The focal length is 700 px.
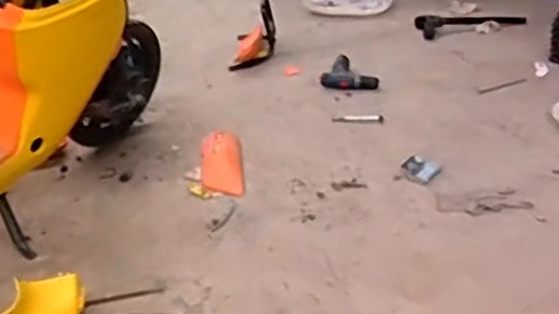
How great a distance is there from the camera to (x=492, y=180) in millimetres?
1702

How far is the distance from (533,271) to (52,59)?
1.08 metres

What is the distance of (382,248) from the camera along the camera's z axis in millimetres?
1498

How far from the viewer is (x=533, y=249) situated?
1458mm

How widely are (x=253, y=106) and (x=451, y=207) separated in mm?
768

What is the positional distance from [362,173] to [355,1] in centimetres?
133.3

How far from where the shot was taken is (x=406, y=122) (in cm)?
199.4

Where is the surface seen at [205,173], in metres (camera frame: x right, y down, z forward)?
(-0.193, 0.042, 1.798)

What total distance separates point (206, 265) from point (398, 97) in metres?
0.92

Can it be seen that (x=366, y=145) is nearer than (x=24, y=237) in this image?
No

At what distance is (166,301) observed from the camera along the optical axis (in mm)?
1381

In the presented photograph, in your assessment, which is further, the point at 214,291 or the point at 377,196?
the point at 377,196

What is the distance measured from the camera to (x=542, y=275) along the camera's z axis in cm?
137.5

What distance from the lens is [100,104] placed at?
174.5 centimetres

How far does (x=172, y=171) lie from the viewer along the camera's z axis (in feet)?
5.97

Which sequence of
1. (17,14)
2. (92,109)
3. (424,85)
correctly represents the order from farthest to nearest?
(424,85) > (92,109) > (17,14)

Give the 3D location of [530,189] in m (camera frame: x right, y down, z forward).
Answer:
(0.571, 0.075, 1.653)

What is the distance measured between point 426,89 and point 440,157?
0.41 m

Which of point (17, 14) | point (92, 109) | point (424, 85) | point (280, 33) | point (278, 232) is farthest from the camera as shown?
point (280, 33)

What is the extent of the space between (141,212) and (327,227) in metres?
0.45

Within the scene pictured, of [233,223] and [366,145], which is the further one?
[366,145]

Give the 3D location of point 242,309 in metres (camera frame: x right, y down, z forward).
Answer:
(-0.074, 0.298, 1.360)

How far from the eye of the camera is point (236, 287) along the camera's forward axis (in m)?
1.42
